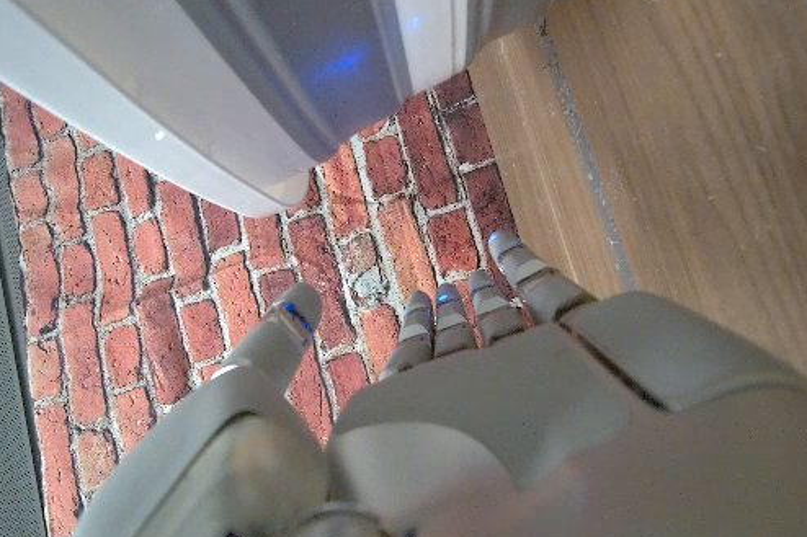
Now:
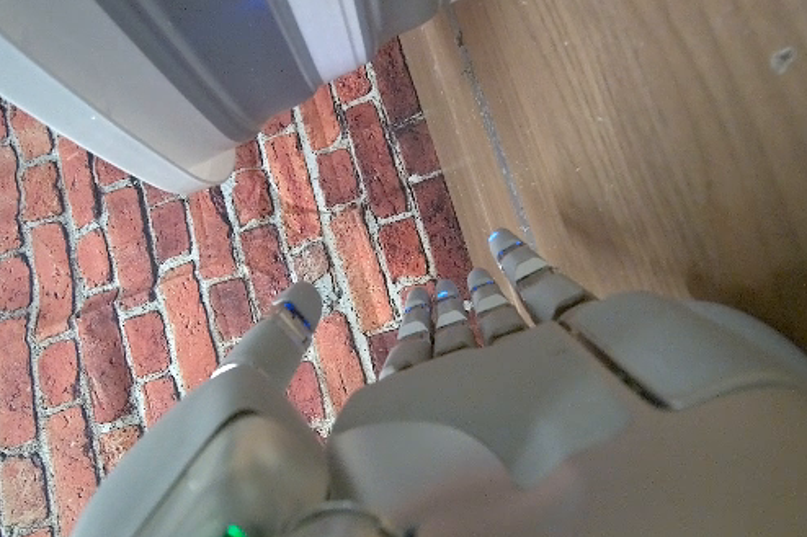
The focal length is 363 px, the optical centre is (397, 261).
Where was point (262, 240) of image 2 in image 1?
[309, 231]
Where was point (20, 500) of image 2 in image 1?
[95, 470]
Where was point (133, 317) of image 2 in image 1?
[188, 305]
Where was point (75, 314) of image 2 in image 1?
[136, 300]
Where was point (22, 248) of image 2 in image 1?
[84, 236]
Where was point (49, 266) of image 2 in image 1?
[110, 254]
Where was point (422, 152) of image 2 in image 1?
[474, 139]
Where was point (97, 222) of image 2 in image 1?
[151, 212]
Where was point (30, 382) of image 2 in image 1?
[98, 363]
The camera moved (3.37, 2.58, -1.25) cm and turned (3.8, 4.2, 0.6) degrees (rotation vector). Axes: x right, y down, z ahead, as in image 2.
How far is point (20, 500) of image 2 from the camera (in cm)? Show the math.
In image 1: (95, 470)
Lens distortion: small, but non-square pixels can throw off triangulation
Depth ≈ 52.0 cm
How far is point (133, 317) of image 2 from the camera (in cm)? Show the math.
In image 1: (188, 305)
Lens distortion: small
With the camera's turn undone = (188, 305) rotated by (-3.8, -4.2, -0.6) degrees = (149, 335)
Disparity in y = 335 - 317 = 18 px
Pixels from centre = 335 - 261 = 74 px
Depth = (focal length × move down - pixels from centre × move ahead) / disparity = (363 × 2.58 - 74 × (-1.25)) / 18 = (936.54 - (-92.5)) / 18 = 1029.04 / 18 = 57.2 cm
